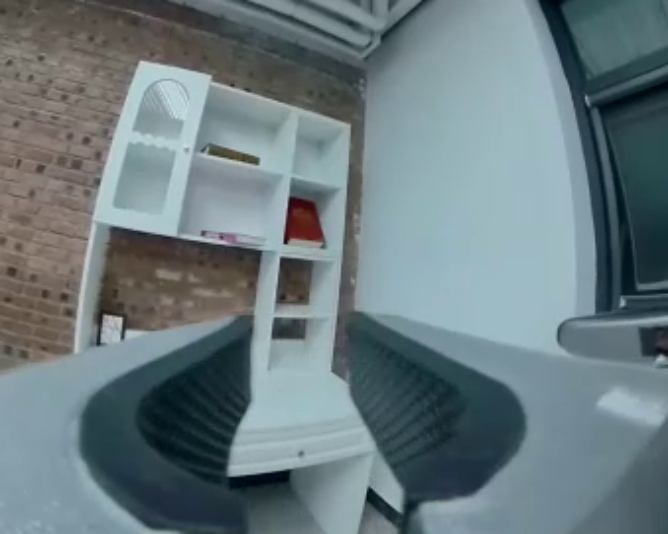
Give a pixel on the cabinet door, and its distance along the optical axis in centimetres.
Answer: x=158, y=152, 92 cm
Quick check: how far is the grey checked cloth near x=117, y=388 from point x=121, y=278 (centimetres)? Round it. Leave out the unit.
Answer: not in this picture
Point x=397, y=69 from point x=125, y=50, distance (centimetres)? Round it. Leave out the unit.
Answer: 154
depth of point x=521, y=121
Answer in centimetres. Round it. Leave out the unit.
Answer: 91
